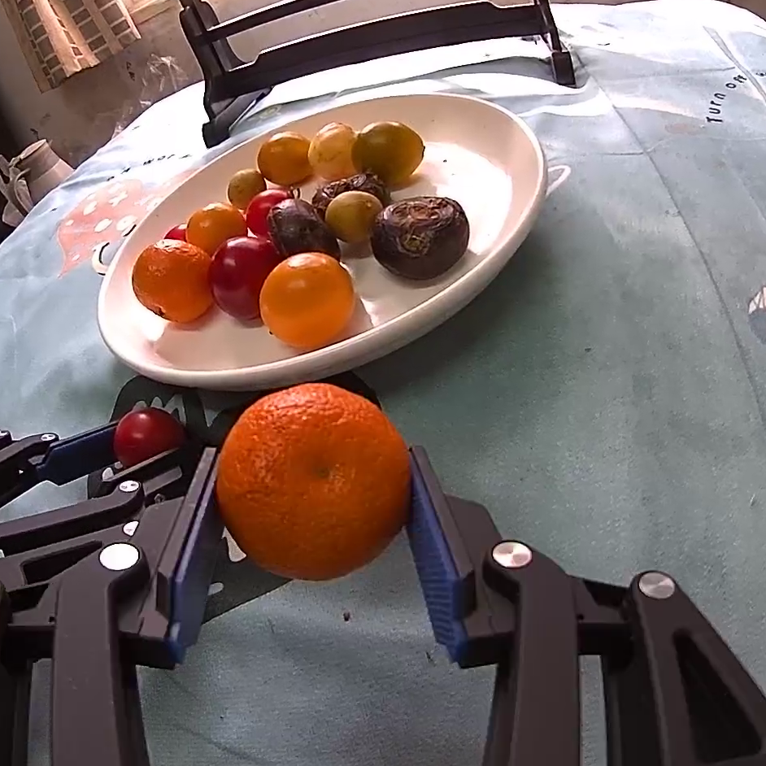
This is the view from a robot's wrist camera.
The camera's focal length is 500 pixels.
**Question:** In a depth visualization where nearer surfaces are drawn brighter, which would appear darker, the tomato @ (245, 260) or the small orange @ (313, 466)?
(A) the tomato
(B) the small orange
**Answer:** A

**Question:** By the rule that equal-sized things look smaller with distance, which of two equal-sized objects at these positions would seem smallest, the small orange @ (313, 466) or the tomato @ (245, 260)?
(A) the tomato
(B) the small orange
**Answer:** A

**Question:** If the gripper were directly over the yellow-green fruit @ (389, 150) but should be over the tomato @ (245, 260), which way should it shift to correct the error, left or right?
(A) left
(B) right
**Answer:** A

